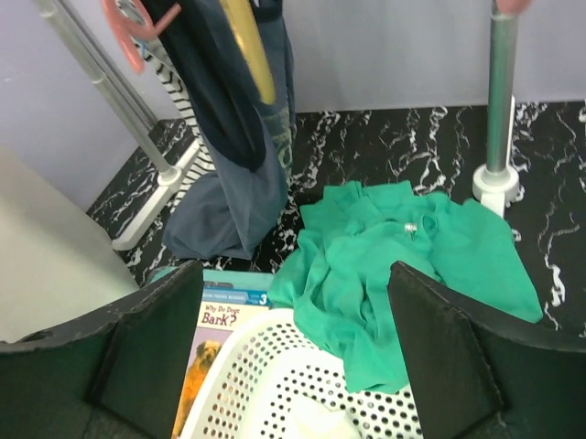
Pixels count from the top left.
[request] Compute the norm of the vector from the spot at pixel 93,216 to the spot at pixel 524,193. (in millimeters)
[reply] 837 mm
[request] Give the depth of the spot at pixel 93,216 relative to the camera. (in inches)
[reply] 31.7 in
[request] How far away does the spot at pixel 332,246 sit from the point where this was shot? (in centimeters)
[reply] 45.5 cm
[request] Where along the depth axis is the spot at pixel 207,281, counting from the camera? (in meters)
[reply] 0.582 m
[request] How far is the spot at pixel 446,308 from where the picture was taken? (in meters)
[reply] 0.093 m
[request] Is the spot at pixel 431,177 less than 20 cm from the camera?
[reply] Nope
